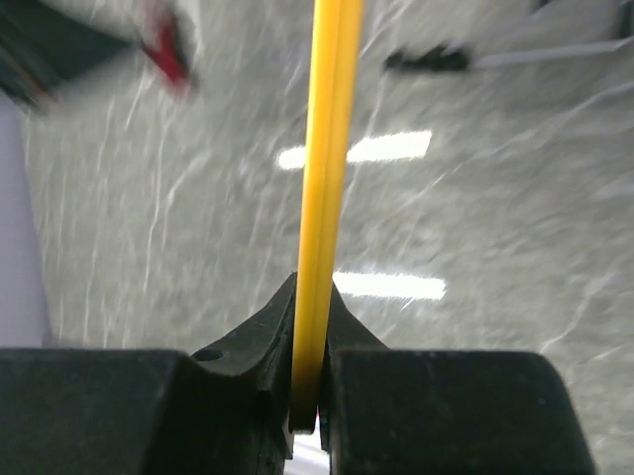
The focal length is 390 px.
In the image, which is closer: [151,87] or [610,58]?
[610,58]

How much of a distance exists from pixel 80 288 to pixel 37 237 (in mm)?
156

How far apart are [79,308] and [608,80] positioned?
2.641 ft

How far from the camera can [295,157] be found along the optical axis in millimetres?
428

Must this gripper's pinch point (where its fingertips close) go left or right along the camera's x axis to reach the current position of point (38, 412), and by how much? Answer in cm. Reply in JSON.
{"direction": "left", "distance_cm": 1.8}

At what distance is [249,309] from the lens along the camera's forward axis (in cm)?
49.2

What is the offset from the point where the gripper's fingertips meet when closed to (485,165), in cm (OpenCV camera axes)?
(14.5, -7.9, 18.7)

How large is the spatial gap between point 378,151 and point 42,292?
742mm

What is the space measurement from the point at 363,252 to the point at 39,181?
0.64 metres

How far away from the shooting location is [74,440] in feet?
0.10

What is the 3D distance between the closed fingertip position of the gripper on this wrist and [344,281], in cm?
27.4

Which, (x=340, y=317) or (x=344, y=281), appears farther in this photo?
(x=344, y=281)

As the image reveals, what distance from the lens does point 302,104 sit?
16.33 inches

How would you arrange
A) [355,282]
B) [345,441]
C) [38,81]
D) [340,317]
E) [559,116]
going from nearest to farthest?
[345,441] → [340,317] → [38,81] → [559,116] → [355,282]

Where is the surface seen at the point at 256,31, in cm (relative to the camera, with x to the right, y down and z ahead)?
(-7.7, -22.9, 43.2)

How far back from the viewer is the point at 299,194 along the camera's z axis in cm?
43.3

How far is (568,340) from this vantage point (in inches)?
12.72

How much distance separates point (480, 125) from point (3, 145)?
0.81m

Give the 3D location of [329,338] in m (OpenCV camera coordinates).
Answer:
(0.001, 0.023, 0.086)

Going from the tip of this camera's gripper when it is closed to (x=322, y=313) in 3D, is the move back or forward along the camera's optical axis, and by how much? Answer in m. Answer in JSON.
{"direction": "back", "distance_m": 0.068}

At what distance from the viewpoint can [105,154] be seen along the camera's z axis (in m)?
0.59

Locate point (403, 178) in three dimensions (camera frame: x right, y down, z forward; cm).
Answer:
(7.5, -5.5, 37.3)

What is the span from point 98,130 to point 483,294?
1.938 feet

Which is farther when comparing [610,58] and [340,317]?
[610,58]

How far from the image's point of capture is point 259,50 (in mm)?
433

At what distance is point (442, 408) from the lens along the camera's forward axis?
1.21 inches

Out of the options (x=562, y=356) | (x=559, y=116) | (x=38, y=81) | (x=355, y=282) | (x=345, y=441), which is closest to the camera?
(x=345, y=441)
